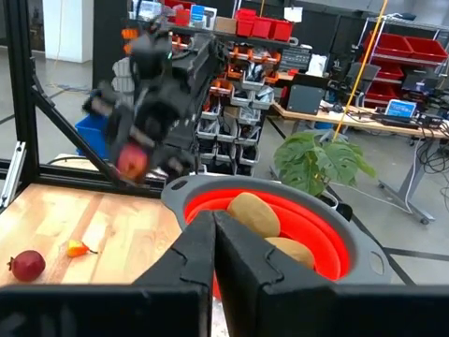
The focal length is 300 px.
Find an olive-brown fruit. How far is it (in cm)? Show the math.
Location: (249, 210)
Opposite edges: (234, 199), (279, 230)
Span in pixels = √((279 − 234)² + (230 − 199)²) = 55 px
Real span ≈ 6.7 cm
Depth = focal length × real span ÷ span in pixels = 300 × 6.7 ÷ 55 = 36.5 cm
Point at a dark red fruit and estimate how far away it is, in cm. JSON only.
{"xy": [26, 266], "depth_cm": 46.7}
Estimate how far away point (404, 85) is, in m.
4.578
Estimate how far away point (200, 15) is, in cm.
222.3
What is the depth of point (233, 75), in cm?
226.9
